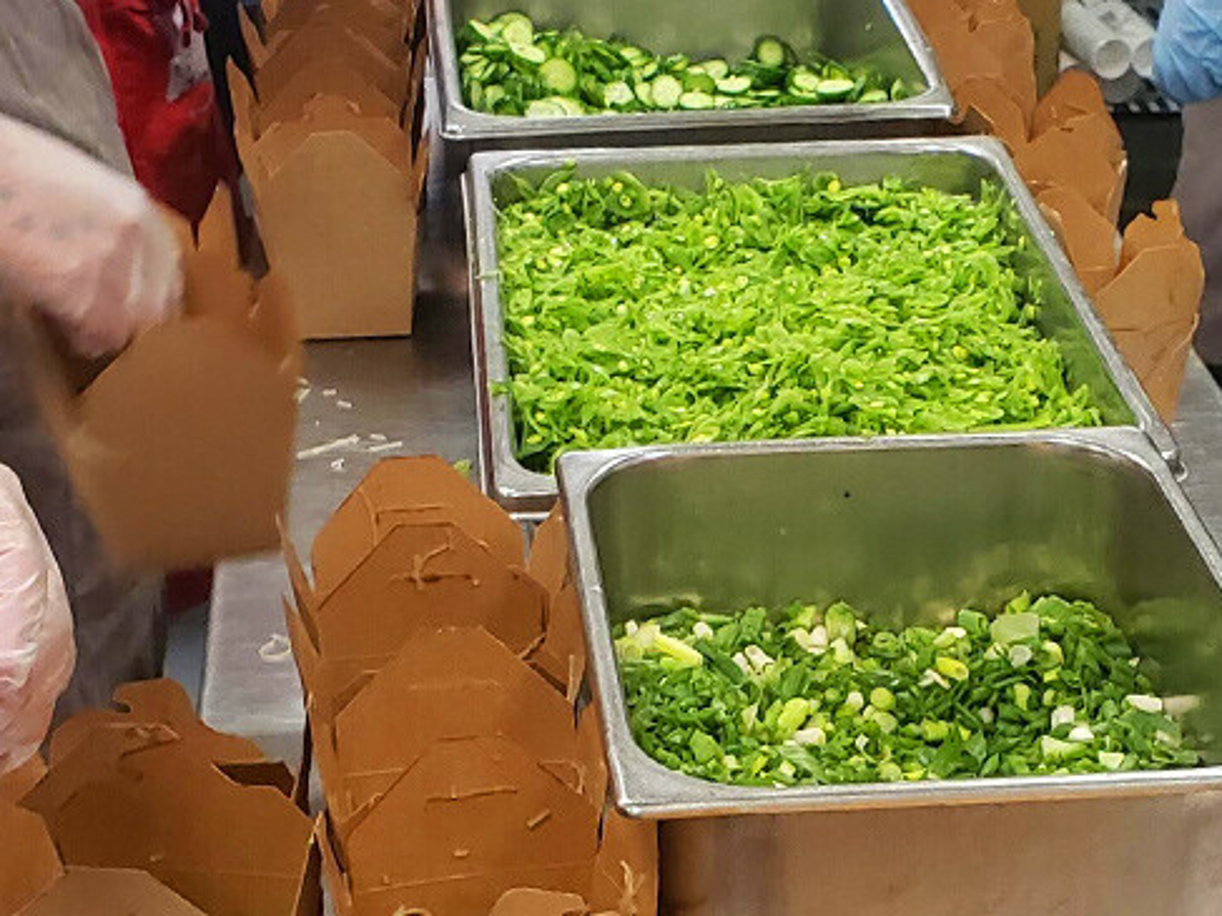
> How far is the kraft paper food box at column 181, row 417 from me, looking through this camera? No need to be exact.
The distance from the camera to the kraft paper food box at column 181, row 417 is 1.3 m.
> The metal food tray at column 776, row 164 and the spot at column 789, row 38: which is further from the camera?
Between the metal food tray at column 776, row 164 and the spot at column 789, row 38, the one lying at greater depth is the spot at column 789, row 38.
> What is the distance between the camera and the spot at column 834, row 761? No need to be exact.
The range from the camera to the spot at column 834, row 761 is 1.2 m.
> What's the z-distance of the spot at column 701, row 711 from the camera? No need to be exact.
The distance between the lens and the spot at column 701, row 711 is 1.3 m.
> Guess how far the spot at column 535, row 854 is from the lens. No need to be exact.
Along the camera's viewing axis, the spot at column 535, row 854 is 1.1 m out.
